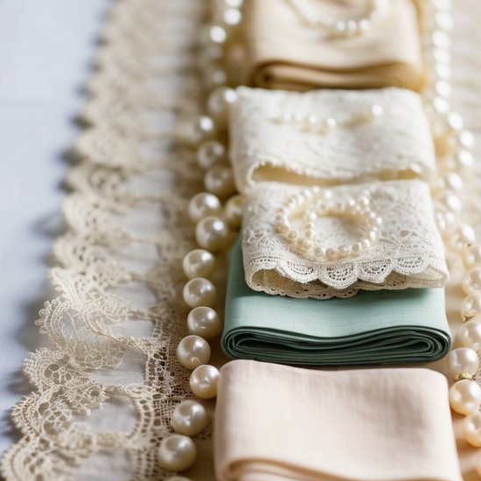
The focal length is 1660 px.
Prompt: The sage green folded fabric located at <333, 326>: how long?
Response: Approx. 115 millimeters

